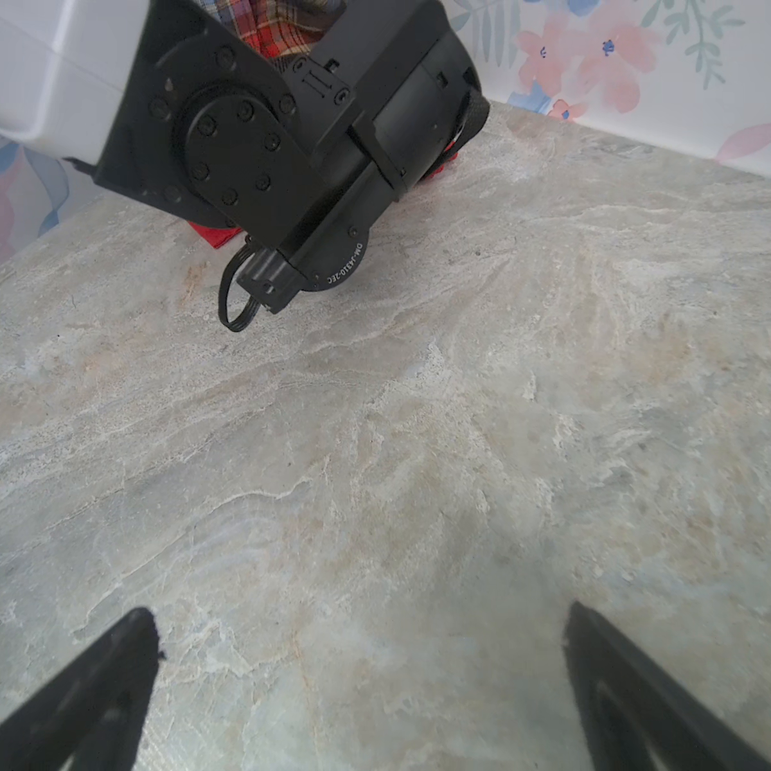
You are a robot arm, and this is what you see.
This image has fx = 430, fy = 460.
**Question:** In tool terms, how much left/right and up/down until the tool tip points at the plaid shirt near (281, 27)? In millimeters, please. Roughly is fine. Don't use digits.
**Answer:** sixty millimetres left and one hundred sixty-eight millimetres up

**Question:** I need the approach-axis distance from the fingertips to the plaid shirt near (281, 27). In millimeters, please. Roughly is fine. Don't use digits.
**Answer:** three hundred fifty-seven millimetres

